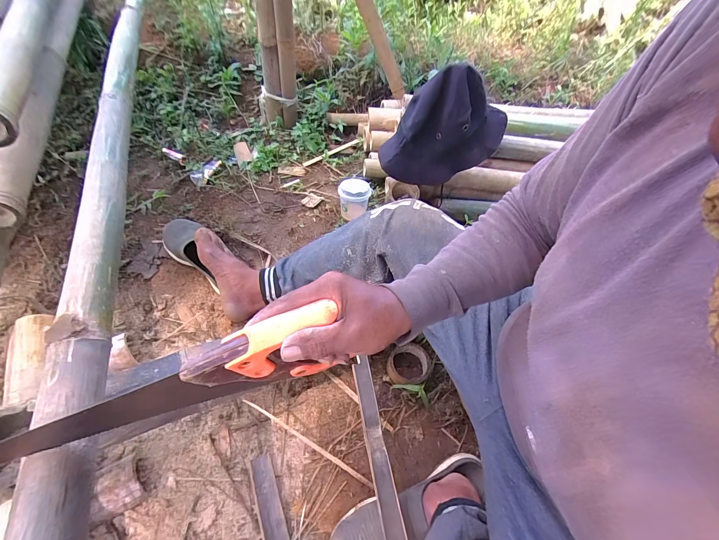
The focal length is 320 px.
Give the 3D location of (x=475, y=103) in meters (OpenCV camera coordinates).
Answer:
(0.237, -0.340, 0.654)

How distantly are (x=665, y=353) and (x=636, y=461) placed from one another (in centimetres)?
5.6

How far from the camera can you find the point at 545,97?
132.9 centimetres

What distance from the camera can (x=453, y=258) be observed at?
331 mm

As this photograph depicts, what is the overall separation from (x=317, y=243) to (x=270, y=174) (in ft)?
1.67

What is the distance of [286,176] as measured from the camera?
3.442 feet

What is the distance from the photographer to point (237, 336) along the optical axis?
27.9cm

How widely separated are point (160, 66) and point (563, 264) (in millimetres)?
1568

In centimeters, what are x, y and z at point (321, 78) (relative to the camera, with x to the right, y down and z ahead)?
(-15.1, -75.4, 126.0)

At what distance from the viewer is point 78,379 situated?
0.34 m

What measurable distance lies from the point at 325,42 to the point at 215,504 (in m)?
1.52

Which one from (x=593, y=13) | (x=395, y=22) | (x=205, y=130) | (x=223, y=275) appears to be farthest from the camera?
(x=593, y=13)

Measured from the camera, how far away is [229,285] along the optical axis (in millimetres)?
672

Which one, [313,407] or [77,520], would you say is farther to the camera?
[313,407]

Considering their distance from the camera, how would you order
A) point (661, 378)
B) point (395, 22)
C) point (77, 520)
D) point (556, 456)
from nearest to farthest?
1. point (661, 378)
2. point (556, 456)
3. point (77, 520)
4. point (395, 22)

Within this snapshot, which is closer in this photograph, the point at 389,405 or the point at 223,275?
the point at 389,405

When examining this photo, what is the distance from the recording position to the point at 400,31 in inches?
54.57

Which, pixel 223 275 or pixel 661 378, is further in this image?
pixel 223 275

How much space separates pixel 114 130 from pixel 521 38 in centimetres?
179.9

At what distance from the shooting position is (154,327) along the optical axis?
687mm

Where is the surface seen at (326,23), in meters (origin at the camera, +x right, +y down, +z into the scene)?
(-0.138, -1.041, 1.351)

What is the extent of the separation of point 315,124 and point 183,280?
705 mm

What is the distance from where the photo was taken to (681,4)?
159.1 centimetres
